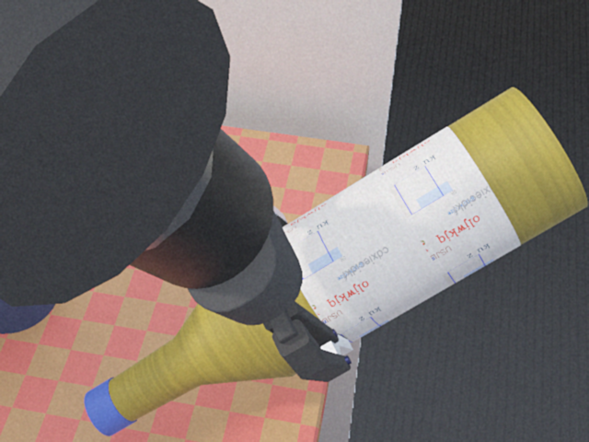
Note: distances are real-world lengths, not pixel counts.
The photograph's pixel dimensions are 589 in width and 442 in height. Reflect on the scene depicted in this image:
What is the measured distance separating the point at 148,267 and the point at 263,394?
248mm

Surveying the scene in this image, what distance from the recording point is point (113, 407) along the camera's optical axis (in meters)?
0.469

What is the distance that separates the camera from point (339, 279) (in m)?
0.423

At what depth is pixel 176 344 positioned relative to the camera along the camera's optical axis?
1.523 ft

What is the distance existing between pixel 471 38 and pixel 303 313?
1768mm

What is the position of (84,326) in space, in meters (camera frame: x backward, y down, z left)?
(-0.549, 0.071, 0.142)

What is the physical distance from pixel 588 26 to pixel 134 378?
1853 millimetres

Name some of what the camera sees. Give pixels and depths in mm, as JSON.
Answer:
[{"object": "bottle", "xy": [377, 250], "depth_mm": 419}]

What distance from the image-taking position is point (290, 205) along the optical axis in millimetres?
607

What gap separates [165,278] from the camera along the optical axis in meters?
0.311

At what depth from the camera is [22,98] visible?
164 millimetres

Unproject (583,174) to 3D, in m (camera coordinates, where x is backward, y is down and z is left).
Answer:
(-1.746, -0.100, -0.621)

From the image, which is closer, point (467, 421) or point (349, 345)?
point (349, 345)

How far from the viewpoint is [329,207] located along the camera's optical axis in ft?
1.446

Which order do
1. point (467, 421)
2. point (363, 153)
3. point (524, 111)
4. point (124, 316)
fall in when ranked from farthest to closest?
1. point (467, 421)
2. point (363, 153)
3. point (124, 316)
4. point (524, 111)

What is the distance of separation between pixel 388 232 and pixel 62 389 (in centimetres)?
24.6

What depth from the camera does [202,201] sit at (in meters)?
0.271

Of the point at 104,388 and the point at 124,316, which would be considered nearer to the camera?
the point at 104,388
